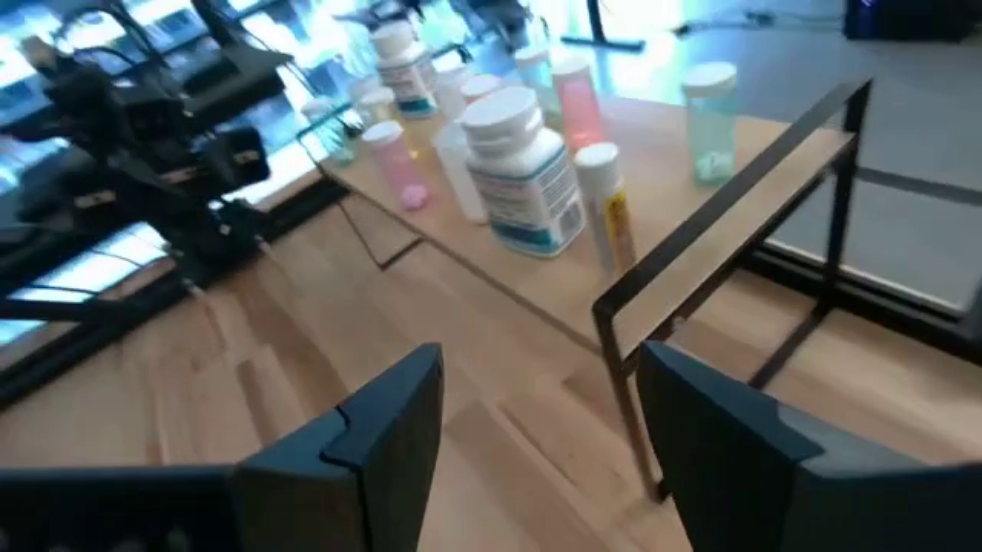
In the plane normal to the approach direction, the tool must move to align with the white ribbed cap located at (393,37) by 11 centimetres to the left and 10 centimetres up.
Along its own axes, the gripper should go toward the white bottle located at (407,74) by 10 centimetres to the left and 7 centimetres up.
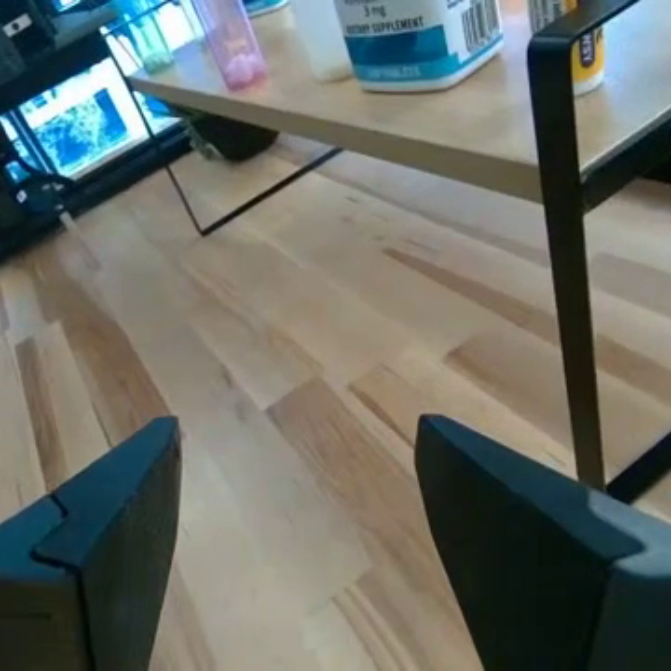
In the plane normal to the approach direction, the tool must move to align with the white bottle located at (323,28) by 2 centimetres to the right and 9 centimetres up.
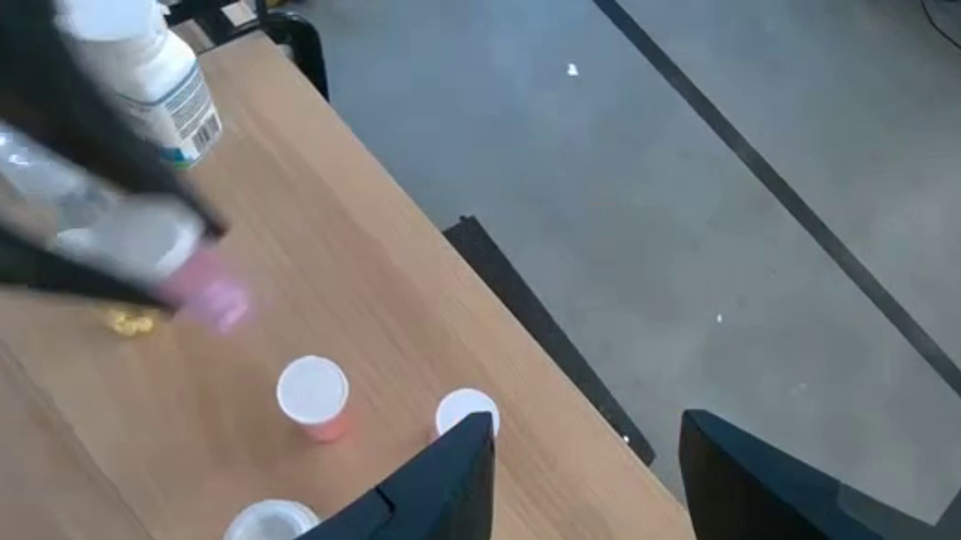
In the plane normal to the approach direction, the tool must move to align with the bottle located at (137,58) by 18 centimetres to the left and 8 centimetres up.
